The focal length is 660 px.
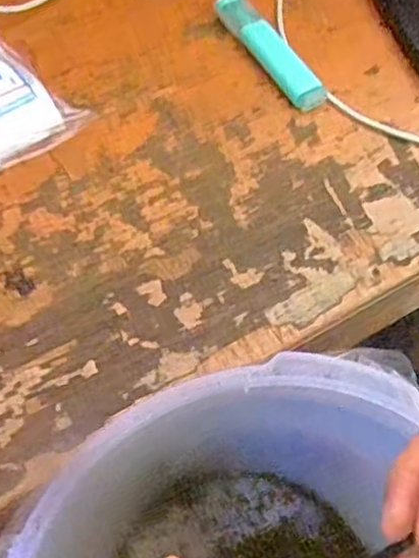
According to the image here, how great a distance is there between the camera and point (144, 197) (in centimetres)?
42.9

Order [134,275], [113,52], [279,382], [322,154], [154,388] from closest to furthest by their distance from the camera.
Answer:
1. [279,382]
2. [154,388]
3. [134,275]
4. [322,154]
5. [113,52]

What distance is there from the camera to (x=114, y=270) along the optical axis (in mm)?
398

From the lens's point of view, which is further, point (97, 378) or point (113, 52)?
point (113, 52)

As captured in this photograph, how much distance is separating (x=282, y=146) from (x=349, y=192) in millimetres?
57

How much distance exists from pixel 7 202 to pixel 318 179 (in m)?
0.20

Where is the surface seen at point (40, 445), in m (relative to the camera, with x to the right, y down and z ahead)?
(-0.088, 0.087, 0.341)

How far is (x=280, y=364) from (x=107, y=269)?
133 millimetres

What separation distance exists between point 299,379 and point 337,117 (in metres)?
0.22

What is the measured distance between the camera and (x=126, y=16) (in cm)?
52.0

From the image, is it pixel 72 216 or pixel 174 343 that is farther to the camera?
pixel 72 216

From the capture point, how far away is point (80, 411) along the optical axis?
1.149ft

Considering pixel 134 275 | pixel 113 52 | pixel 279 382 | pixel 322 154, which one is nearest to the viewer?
pixel 279 382

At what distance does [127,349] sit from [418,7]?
345 mm

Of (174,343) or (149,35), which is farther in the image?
(149,35)

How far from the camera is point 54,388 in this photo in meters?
0.36

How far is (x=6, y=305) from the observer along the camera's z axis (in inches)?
15.27

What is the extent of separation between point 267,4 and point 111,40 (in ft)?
0.40

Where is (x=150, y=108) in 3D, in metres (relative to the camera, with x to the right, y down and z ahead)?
(-0.040, -0.115, 0.471)

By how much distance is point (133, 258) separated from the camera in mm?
402

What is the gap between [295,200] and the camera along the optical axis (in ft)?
1.39

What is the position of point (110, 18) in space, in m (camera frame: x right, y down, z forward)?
(-0.072, -0.190, 0.519)

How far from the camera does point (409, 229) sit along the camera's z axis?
1.340 ft
